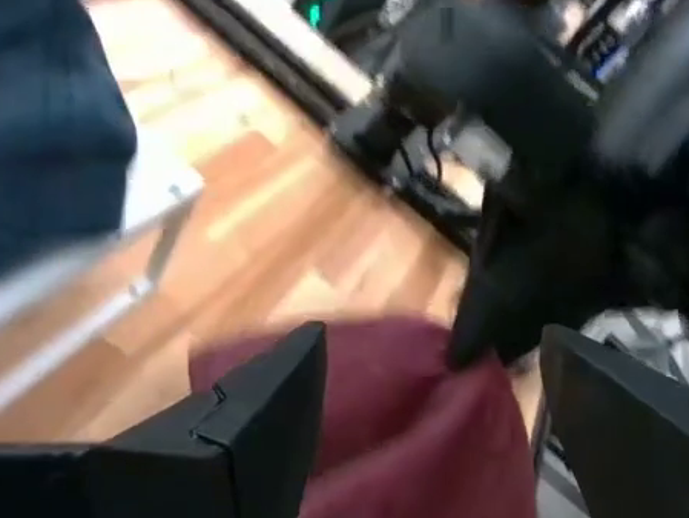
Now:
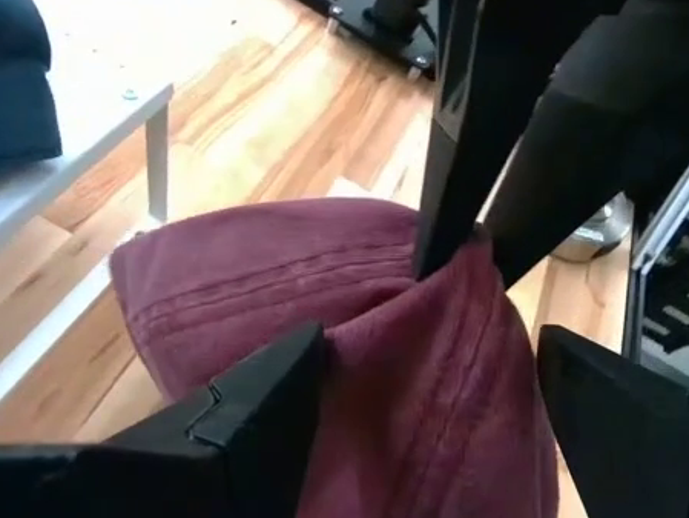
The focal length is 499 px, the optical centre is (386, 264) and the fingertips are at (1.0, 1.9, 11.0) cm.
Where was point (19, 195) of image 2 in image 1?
[71, 257]
